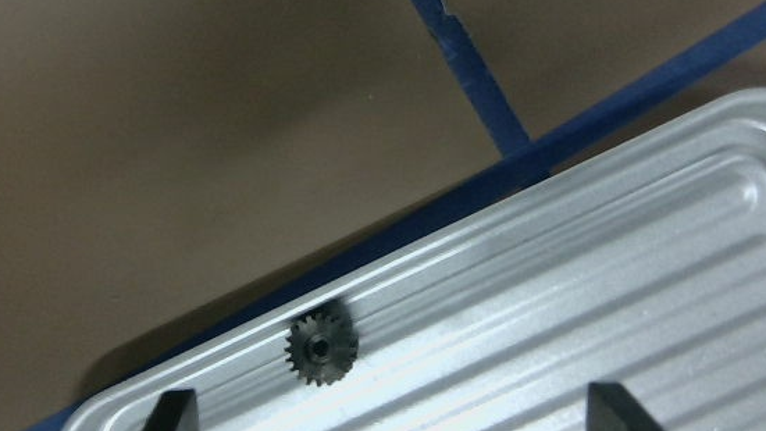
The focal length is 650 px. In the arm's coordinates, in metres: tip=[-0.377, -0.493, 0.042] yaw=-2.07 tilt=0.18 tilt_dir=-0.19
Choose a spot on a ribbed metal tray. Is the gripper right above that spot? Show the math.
Ribbed metal tray: at (630, 270)
Going straight down, the gripper lands at: (386, 359)
Offset right in the picture ≈ 0.076 m
Offset up in the picture ≈ 0.026 m
Picture right, in the arm's axes = (cos(yaw), sin(yaw)) = (cos(-2.07), sin(-2.07)) = (-0.479, -0.878)
Picture up, in the arm's axes = (-sin(yaw), cos(yaw)) = (0.878, -0.479)
Move = offset right * picture right + offset up * picture up = 0.076 * (-0.479, -0.878) + 0.026 * (0.878, -0.479) = (-0.014, -0.079) m
New position = tip + move = (-0.377, -0.493) + (-0.014, -0.079) = (-0.391, -0.572) m
Distance to move = sqrt((-0.014)^2 + (-0.079)^2) = 0.080 m
Lined up (within 0.02 m)? 0.080 >= 0.02, so no
